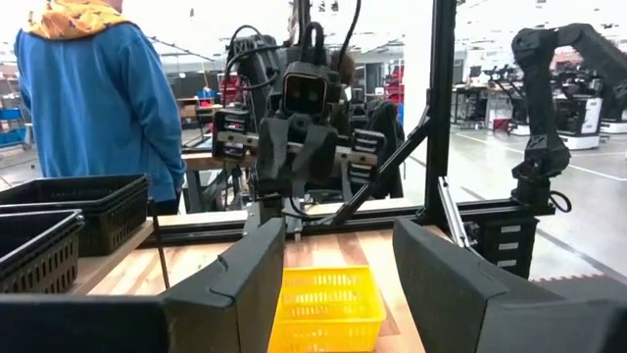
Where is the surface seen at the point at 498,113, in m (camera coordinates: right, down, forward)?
(2.955, -1.057, 5.093)

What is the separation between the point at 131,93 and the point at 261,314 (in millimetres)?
1055

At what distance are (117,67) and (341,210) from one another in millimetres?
780

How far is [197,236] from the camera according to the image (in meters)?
0.70

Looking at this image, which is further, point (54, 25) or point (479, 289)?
point (54, 25)

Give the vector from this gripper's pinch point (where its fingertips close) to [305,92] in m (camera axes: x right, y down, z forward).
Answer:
(-0.021, -0.110, 0.228)

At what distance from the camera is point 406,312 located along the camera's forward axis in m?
0.46

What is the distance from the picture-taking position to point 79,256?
0.34m

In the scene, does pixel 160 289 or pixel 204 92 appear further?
pixel 204 92

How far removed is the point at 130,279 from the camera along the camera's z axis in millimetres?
573

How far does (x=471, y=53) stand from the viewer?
4.78 m

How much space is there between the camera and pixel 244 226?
2.367 ft

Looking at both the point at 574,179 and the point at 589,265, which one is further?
the point at 574,179

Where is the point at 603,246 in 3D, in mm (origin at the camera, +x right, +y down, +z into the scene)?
(2137, 504, 2324)

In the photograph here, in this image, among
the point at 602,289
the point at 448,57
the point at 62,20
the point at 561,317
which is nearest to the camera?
the point at 561,317

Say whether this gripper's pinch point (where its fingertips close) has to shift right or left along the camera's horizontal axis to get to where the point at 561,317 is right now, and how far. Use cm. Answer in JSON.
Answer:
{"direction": "right", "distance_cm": 2.4}

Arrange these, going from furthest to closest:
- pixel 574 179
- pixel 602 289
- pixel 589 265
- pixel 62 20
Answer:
pixel 574 179, pixel 589 265, pixel 602 289, pixel 62 20

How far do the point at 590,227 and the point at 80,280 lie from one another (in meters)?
3.43

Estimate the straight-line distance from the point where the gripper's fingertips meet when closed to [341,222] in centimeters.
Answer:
61.5

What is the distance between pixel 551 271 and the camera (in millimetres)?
2067

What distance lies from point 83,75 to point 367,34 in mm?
3905

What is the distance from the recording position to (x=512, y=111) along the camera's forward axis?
16.306ft

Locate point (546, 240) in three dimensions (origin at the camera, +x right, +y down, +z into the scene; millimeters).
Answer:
(1797, 484, 2445)

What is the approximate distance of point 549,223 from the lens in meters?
2.73

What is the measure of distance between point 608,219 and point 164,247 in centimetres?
354.4

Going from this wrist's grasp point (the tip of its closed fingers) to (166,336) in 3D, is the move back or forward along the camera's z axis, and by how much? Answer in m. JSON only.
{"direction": "back", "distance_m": 0.075}

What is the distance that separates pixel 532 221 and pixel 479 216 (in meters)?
0.13
